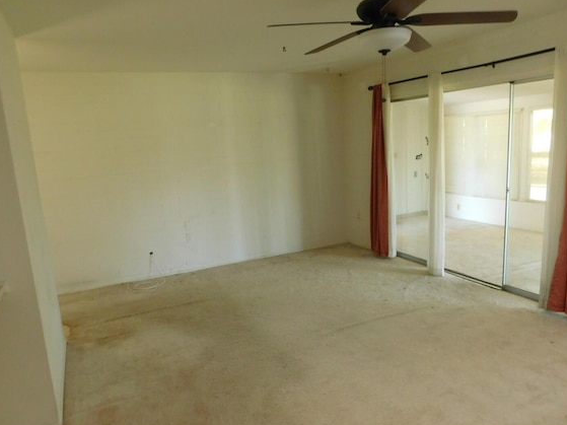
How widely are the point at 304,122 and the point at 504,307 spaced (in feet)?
11.2

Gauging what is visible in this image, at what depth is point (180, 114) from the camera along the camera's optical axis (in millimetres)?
5082

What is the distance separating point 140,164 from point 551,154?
418 centimetres

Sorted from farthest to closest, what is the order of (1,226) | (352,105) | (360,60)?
(352,105), (360,60), (1,226)

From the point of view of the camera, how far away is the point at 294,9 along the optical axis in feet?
9.34

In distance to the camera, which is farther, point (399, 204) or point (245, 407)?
point (399, 204)

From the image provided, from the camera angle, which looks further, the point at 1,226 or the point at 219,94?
the point at 219,94

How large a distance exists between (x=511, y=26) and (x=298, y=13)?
198 cm

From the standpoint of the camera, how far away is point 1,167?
216cm

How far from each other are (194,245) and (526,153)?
16.5 ft

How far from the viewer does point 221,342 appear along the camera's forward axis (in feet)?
10.9

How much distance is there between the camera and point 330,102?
5884 mm

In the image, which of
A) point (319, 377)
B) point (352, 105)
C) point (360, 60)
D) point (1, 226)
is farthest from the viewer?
point (352, 105)

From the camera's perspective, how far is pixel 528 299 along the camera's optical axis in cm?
381

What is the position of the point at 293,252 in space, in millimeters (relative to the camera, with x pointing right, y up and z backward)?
(145, -567, -5934)

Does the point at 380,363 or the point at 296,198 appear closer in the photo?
the point at 380,363

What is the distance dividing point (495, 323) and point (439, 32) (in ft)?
8.35

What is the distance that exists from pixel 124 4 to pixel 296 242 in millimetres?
3944

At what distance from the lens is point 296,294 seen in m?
4.28

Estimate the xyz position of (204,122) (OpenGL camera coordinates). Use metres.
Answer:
(-0.98, 1.12, -5.21)

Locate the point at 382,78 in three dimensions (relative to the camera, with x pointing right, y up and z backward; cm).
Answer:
(122, 164, -514)

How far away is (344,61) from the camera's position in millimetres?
4882

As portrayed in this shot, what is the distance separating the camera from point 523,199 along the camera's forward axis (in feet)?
20.6
